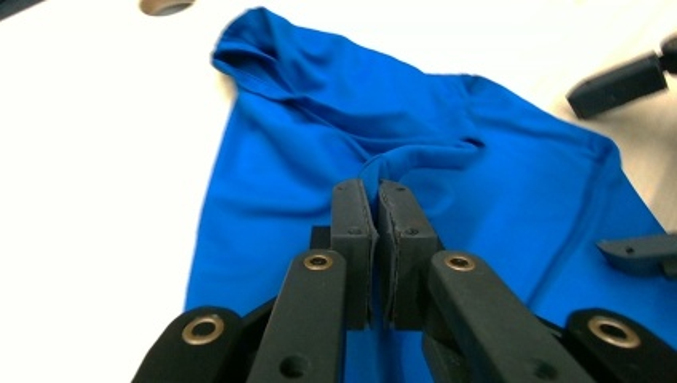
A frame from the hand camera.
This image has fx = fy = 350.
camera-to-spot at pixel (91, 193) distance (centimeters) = 19
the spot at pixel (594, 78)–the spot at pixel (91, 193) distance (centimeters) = 29
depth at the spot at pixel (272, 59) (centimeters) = 22
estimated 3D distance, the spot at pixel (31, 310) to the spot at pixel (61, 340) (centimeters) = 2
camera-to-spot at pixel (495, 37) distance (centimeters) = 25
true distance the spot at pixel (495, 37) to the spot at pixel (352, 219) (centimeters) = 23
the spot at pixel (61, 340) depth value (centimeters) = 15
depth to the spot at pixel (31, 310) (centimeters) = 16
